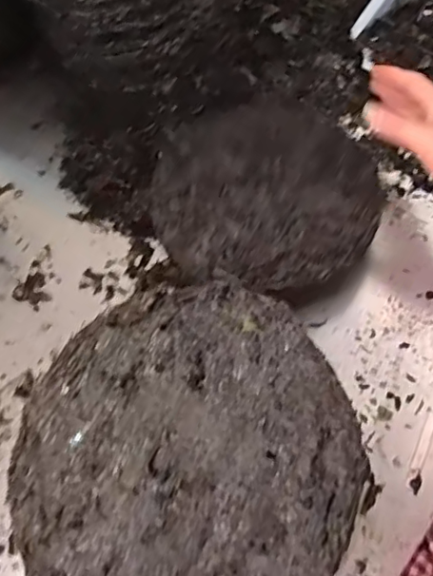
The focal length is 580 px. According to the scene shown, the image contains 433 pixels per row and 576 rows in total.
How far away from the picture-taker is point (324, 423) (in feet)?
1.137

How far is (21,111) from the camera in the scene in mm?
622

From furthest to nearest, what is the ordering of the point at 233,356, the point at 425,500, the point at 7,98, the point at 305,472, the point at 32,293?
1. the point at 7,98
2. the point at 32,293
3. the point at 425,500
4. the point at 233,356
5. the point at 305,472

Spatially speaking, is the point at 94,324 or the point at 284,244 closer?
the point at 94,324

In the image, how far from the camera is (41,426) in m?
0.369

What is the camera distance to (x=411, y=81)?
0.434 metres

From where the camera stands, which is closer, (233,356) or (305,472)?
(305,472)

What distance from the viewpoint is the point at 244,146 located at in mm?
515

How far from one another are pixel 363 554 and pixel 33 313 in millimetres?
325

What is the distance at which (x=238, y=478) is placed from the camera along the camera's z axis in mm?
341

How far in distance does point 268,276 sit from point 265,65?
26.6 centimetres

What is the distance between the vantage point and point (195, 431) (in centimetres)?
35.5

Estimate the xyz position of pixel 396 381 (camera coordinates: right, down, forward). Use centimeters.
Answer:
(14.5, 7.3, 46.8)

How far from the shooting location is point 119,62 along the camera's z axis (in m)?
0.519

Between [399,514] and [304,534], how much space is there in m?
0.144

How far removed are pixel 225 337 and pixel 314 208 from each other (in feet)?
0.513

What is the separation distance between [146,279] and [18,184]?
0.178 metres

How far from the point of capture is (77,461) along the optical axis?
1.175ft

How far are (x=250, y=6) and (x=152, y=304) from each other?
0.403 meters

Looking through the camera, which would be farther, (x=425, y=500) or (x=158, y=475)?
(x=425, y=500)

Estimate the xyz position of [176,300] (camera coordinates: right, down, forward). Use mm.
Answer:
(-26, 7, 391)

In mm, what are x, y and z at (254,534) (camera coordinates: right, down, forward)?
(22, 128, 328)

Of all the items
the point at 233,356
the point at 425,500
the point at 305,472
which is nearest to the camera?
the point at 305,472
